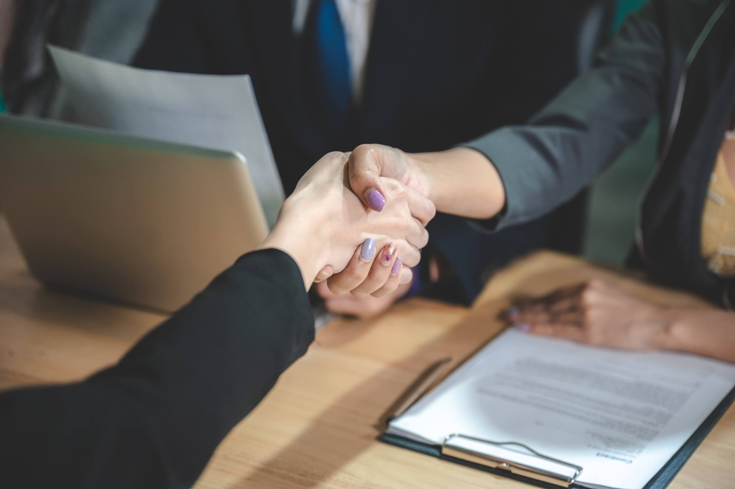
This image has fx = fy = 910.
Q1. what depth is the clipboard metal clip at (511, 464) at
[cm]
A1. 76.1

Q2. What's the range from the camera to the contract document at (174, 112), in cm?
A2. 94.2

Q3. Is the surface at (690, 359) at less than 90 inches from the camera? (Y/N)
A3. Y.

